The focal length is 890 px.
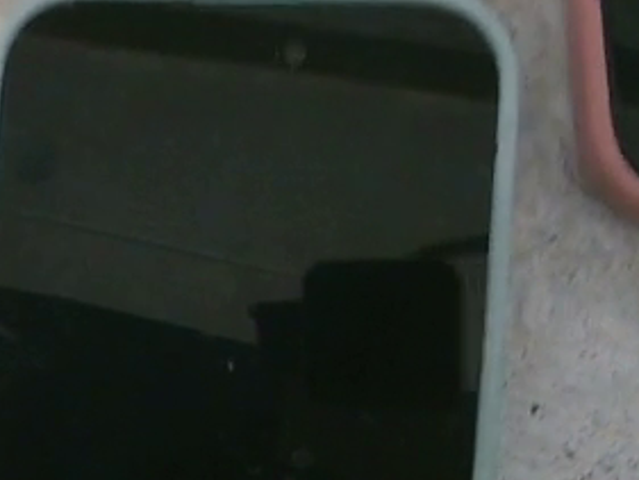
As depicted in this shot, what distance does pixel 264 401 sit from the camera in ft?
0.40

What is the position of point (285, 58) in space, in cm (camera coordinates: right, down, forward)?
(-0.5, -2.5, 12.6)

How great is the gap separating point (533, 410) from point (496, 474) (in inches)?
0.40

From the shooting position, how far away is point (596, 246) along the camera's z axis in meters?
0.13

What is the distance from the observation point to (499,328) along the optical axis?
0.12 meters

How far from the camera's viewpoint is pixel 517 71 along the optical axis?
135 mm

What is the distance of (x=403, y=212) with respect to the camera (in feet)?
0.40

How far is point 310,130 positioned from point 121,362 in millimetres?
41

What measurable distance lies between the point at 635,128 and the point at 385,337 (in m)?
0.04

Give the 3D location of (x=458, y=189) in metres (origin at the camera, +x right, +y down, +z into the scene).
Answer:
(0.018, -0.006, 0.123)

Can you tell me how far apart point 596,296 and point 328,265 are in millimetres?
38

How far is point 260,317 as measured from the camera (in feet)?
0.40

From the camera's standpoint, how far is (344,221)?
123 mm

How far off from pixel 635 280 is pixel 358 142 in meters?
0.04

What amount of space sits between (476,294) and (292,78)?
1.51 inches

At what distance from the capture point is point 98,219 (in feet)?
0.40

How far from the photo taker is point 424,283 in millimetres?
121

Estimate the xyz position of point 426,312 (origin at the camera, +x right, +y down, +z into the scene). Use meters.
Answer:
(0.014, 0.010, 0.121)
